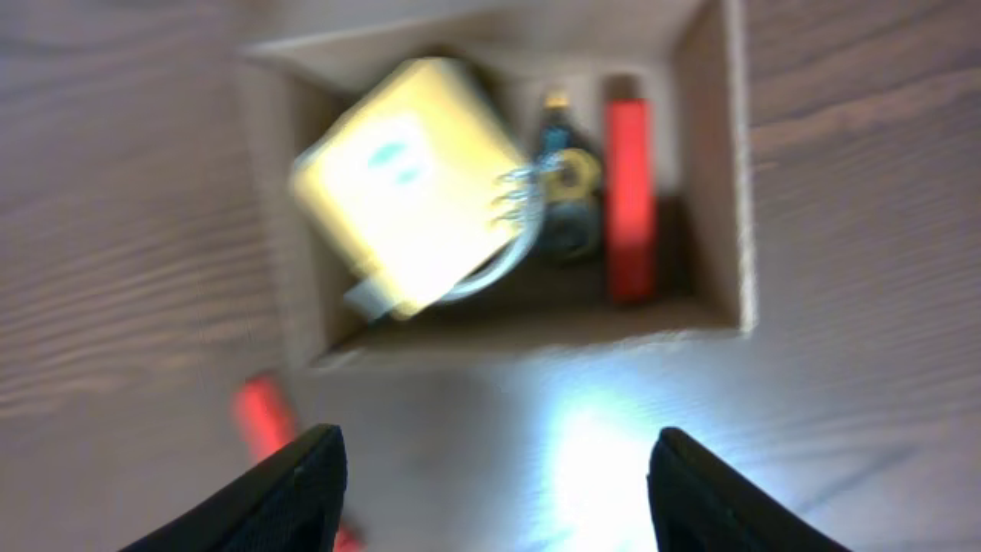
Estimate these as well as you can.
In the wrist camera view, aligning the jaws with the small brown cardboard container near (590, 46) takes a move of 4.8cm to the right and 6.6cm up.
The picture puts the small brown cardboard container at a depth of 24.8cm.
